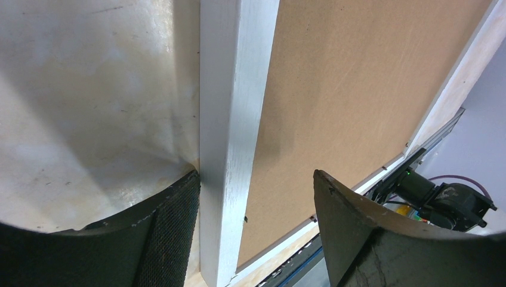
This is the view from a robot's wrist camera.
Side offset from my fingertips to the white bar near 237,21?
Left 0.3 in.
How long is a straight line from the fingertips to the brown board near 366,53?
Around 4.3 in.
